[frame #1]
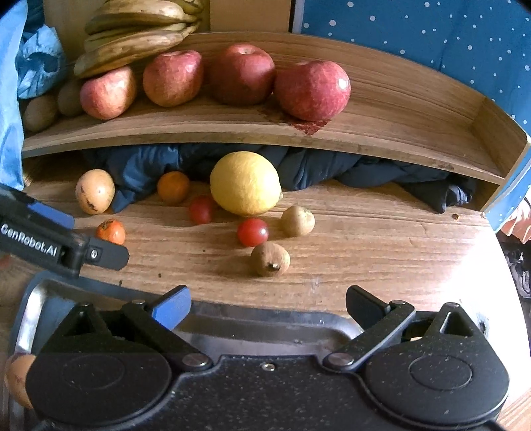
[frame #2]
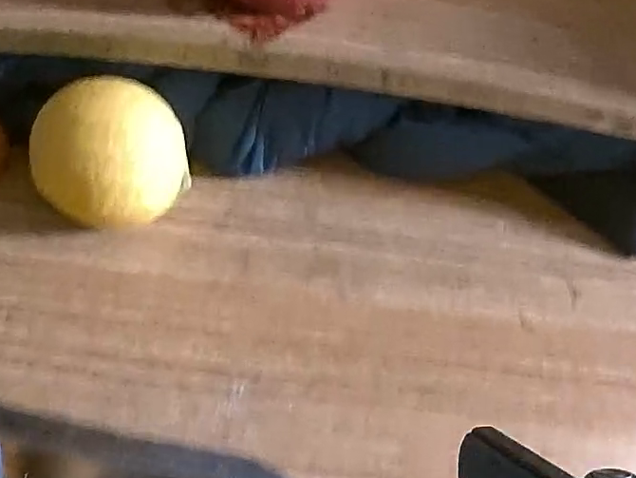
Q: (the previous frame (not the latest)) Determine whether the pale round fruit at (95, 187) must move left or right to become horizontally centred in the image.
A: Right.
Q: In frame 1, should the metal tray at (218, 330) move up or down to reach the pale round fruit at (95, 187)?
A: Up.
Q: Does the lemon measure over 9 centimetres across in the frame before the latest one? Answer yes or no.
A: No.
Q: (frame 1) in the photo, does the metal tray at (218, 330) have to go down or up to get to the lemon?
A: Up.
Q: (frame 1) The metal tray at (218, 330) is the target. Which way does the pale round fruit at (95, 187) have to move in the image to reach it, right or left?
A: Right.
